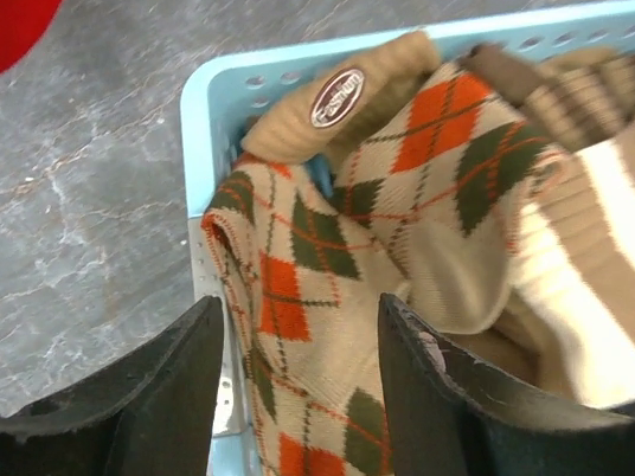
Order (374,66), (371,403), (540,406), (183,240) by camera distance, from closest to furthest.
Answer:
(540,406) < (374,66) < (371,403) < (183,240)

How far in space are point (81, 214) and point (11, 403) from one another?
10.4 centimetres

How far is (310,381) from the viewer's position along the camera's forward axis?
8.39 inches

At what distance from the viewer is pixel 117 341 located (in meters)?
0.26

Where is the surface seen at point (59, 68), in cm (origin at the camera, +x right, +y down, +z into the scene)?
(-15.1, -10.0, 29.6)

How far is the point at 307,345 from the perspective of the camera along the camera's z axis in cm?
21.5

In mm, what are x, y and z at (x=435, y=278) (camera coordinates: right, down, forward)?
(45, 16, 195)

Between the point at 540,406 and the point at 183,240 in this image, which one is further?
the point at 183,240

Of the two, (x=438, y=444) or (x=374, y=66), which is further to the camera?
(x=374, y=66)

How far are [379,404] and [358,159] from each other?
0.350 feet

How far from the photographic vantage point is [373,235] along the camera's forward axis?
0.738ft

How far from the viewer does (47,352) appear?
262 millimetres

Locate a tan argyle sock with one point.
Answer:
[436,160]

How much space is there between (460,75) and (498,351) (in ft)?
0.36

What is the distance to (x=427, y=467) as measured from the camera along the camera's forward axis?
90mm

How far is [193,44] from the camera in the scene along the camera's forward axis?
0.30m

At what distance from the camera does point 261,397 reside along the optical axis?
0.20 m

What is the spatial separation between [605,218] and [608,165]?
0.073 ft
